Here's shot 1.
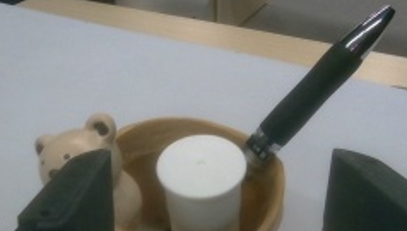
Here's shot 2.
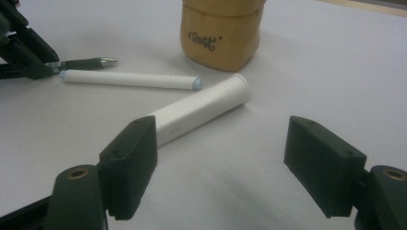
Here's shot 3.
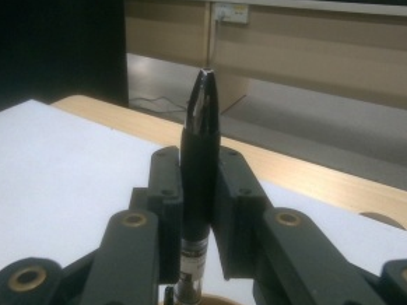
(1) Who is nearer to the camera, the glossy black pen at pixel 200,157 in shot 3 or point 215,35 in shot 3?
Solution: the glossy black pen at pixel 200,157 in shot 3
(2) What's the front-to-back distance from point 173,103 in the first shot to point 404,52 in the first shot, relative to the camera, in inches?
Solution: roughly 57.3 in
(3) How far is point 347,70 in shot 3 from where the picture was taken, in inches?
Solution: roughly 56.4 in
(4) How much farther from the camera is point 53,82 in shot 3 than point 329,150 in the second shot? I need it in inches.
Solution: 37.0 in
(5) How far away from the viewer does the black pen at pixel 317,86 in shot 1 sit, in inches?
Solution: roughly 5.1 in
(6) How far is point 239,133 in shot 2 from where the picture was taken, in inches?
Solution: roughly 6.5 in
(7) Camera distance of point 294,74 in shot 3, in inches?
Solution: roughly 60.6 in
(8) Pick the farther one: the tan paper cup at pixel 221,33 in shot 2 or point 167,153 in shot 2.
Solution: the tan paper cup at pixel 221,33 in shot 2
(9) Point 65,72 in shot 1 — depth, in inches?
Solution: roughly 14.1 in
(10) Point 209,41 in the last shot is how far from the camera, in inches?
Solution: roughly 63.9 in
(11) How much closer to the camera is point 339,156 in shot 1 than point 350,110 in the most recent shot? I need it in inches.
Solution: 82.4 in
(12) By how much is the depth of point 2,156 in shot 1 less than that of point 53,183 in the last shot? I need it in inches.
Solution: 2.5 in
